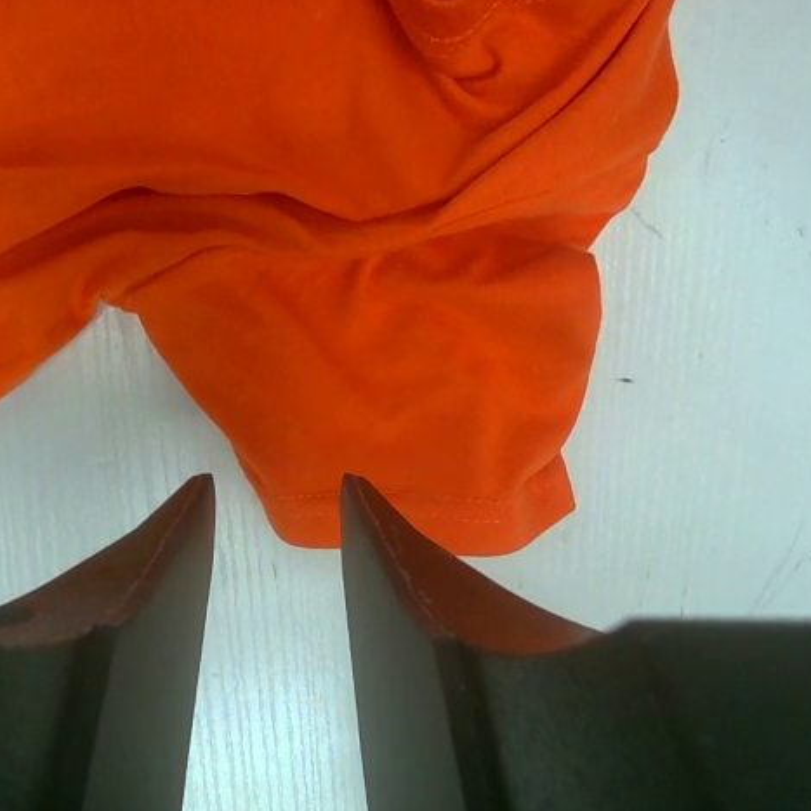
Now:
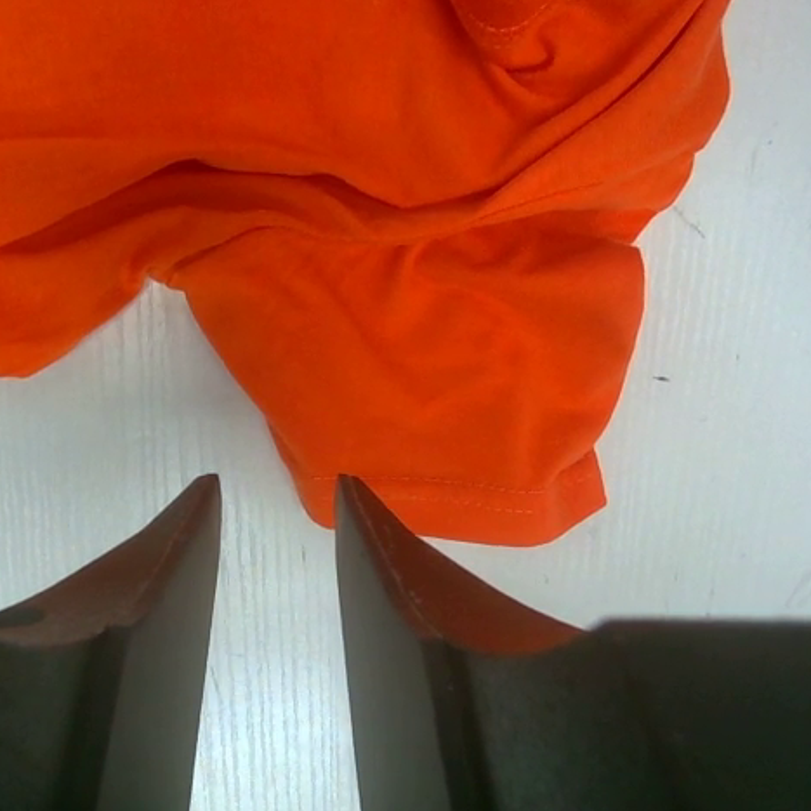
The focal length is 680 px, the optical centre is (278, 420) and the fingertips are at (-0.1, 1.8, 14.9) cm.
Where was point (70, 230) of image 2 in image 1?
[18, 259]
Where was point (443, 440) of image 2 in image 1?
[408, 452]
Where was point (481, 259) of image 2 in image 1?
[438, 270]
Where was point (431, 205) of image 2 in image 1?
[384, 218]
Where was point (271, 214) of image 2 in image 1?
[223, 234]
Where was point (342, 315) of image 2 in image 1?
[301, 331]
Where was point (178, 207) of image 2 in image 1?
[127, 232]
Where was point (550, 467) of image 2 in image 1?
[518, 474]
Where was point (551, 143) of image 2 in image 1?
[502, 151]
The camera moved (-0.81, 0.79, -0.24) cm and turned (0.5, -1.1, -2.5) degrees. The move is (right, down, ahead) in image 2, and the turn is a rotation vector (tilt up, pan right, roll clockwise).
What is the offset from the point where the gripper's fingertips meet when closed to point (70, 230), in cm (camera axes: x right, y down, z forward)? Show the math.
In image 1: (18, 259)
Lens distortion: small
Without the rotation = (18, 259) rotated by (-0.5, 1.1, 2.5) degrees = (40, 256)
Disparity in x = 40 - 70 = -30 px
Pixels from centre = 40 - 278 = -238 px
Depth = (focal length * move right - pixels from centre * move ahead) / disparity = (680 * (-0.81) - (-238) * (-0.24)) / (-30) = (-550.8 - 57.12) / (-30) = -607.92 / (-30) = 20.3 cm
Right of the camera = (x - centre x) * depth / focal length = (70 - 278) * 20.3 / 680 = -6.2 cm
Down from the camera = (y - centre y) * depth / focal length = (230 - 420) * 20.3 / 680 = -5.7 cm
Offset = (right, down, depth) - fingertips = (-6.2, -5.7, 20.3) - (-0.1, 1.8, 14.9) = (-6.1, -7.5, 5.4) cm
Between the fingers? no
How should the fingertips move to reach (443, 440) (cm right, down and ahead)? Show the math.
In image 1: (408, 452)
Lens distortion: small
Without the rotation = (408, 452) rotated by (-0.5, 1.1, 2.5) degrees = (420, 464)
Disparity in y = 464 - 440 = 24 px
Pixels from centre = 464 - 420 = 44 px
Depth = (focal length * move down - pixels from centre * move ahead) / disparity = (680 * 0.79 - 44 * (-0.24)) / 24 = (537.2 - (-10.56)) / 24 = 547.76 / 24 = 22.8 cm
Right of the camera = (x - centre x) * depth / focal length = (443 - 278) * 22.8 / 680 = 5.5 cm
Down from the camera = (y - centre y) * depth / focal length = (440 - 420) * 22.8 / 680 = 0.7 cm
Offset = (right, down, depth) - fingertips = (5.5, 0.7, 22.8) - (-0.1, 1.8, 14.9) = (5.6, -1.1, 7.9) cm
Between the fingers? no
